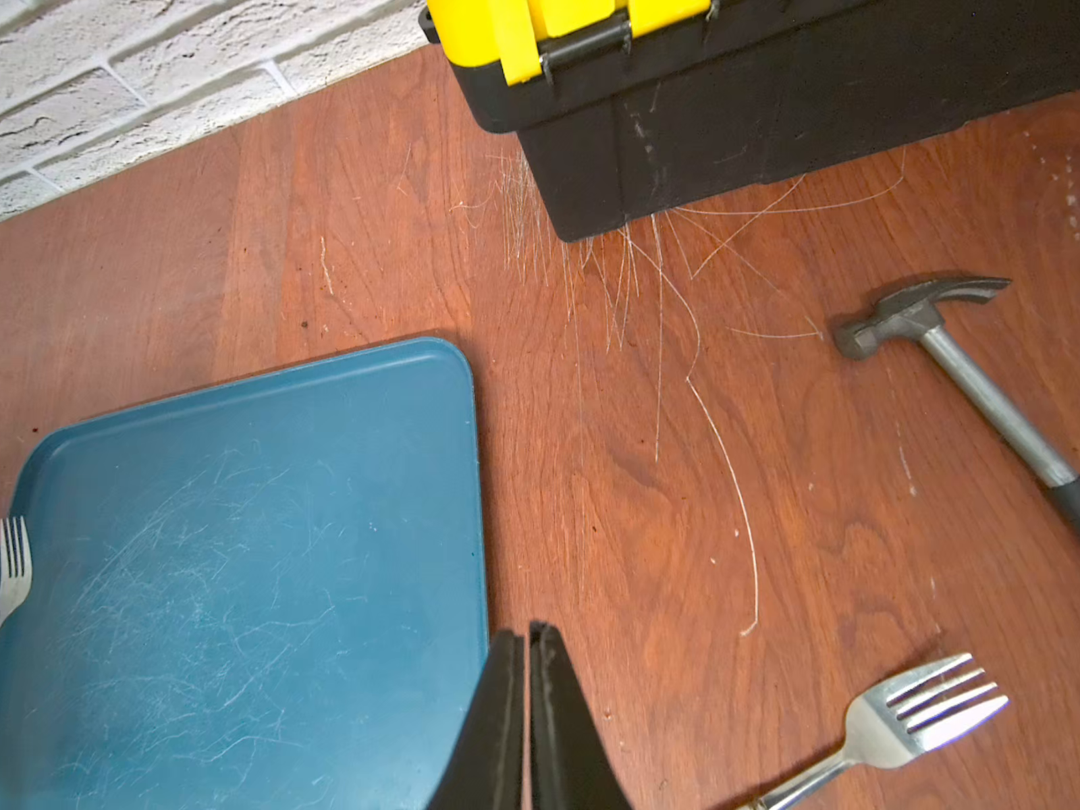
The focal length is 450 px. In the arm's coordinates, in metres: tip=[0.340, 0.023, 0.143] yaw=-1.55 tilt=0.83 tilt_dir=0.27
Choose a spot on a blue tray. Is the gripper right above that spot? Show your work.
Blue tray: at (243, 645)
Where the gripper would land: (533, 656)
Offset right in the picture ≈ -0.213 m
Offset up in the picture ≈ -0.025 m (as if seen from straight overhead; perspective puts the point's pixel above the landing spot)
Picture right, in the arm's axes = (cos(yaw), sin(yaw)) = (cos(-1.55), sin(-1.55)) = (0.021, -1.000)
Picture up, in the arm's axes = (-sin(yaw), cos(yaw)) = (1.000, 0.021)
Move = offset right × picture right + offset up × picture up = -0.213 × (0.021, -1.000) + (-0.025) × (1.000, 0.021) = (-0.029, 0.212) m
New position = tip + move = (0.340, 0.023) + (-0.029, 0.212) = (0.311, 0.235) m
Distance to move = √((-0.029)² + 0.212²) = 0.214 m
Lined up (within 0.02 m)? 0.214 ≥ 0.02, so no
